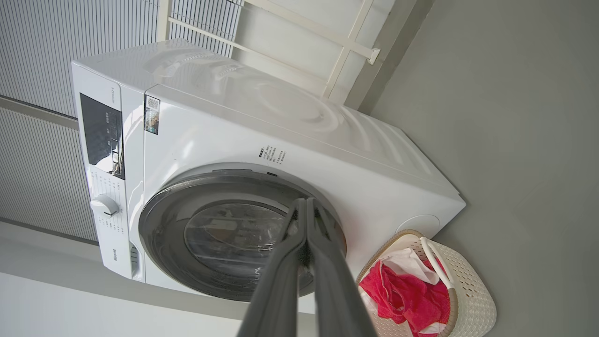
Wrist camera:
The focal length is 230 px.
<question>I need to know which of point (x=357, y=67) and point (x=438, y=72) is farther from the camera. Return JSON.</question>
<answer>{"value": "point (x=357, y=67)"}</answer>
<question>I need to know which of point (x=387, y=165) and point (x=70, y=258) is farther from the camera. Return JSON.</question>
<answer>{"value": "point (x=70, y=258)"}</answer>
<question>I need to know which of point (x=373, y=63) and point (x=536, y=117) is farther from the camera. Return JSON.</question>
<answer>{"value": "point (x=373, y=63)"}</answer>
<question>Distance from point (x=357, y=67) to point (x=155, y=268) (inches)? Return JSON.</question>
<answer>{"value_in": 47}</answer>
<question>What's the camera's distance to point (x=155, y=268) (inches)? Return JSON.</question>
<answer>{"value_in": 24}</answer>
